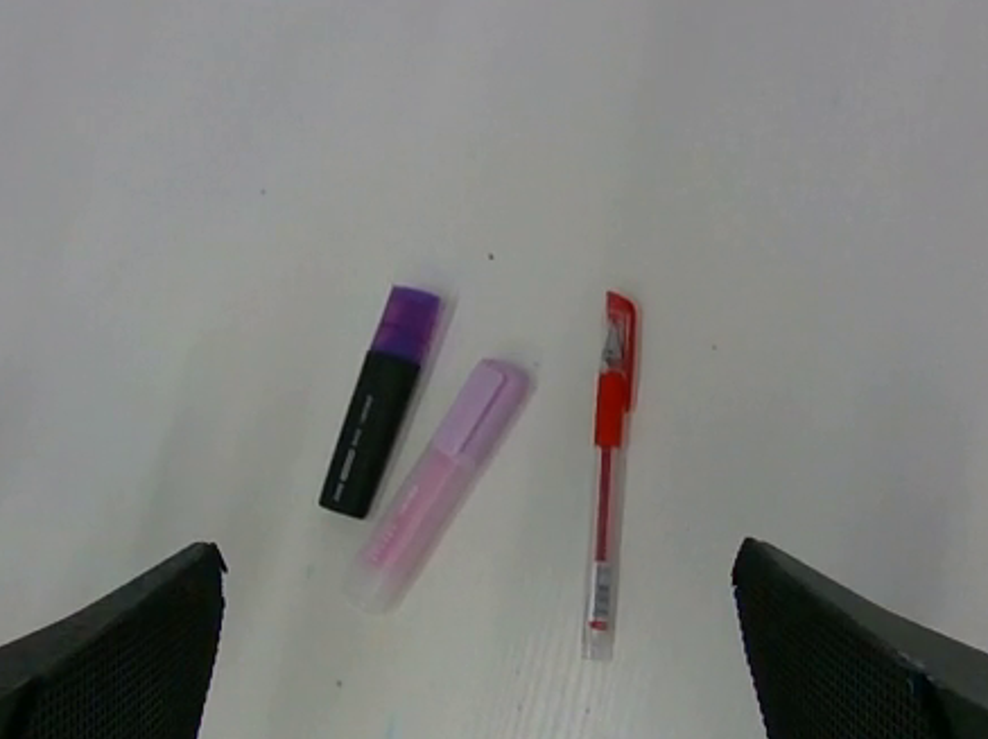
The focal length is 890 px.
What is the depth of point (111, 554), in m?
0.445
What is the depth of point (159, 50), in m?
0.542
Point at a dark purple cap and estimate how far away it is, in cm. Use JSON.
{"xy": [410, 317], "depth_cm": 39.1}
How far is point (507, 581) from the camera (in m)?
0.354
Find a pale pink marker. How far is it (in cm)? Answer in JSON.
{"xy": [405, 536], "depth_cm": 36.5}
